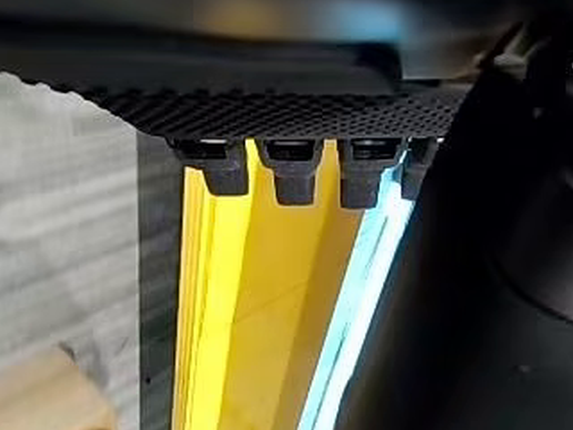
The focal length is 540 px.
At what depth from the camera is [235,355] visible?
105.2cm

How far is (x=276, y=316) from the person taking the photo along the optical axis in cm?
108.9

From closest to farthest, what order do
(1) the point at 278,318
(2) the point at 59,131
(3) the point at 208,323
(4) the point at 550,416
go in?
(4) the point at 550,416 → (2) the point at 59,131 → (3) the point at 208,323 → (1) the point at 278,318

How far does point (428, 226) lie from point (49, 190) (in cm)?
84.8

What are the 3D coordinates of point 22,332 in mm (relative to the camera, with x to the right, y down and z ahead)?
(-430, 194, 924)

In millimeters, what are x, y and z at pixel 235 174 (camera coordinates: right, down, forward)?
(-12, -10, 136)

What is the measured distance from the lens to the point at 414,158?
0.148 metres

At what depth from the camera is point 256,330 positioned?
1.064 metres

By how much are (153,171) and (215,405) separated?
1.615 ft

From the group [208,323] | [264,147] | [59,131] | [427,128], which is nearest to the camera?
[427,128]

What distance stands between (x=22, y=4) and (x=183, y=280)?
845mm

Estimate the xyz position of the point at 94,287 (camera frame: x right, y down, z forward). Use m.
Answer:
(-0.338, 0.130, 0.990)

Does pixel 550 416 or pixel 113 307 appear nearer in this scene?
pixel 550 416

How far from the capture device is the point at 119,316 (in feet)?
3.510

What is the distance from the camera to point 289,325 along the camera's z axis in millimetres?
1142

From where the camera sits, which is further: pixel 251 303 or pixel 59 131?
pixel 251 303

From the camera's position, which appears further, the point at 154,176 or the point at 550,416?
the point at 154,176

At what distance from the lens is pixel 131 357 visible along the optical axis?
1.163 metres

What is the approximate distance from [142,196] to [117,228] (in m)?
0.069

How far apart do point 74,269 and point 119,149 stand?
0.729 feet

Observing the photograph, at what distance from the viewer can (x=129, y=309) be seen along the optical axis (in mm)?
1083

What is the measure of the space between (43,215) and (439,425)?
871 millimetres

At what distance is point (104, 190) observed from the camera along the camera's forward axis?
903mm
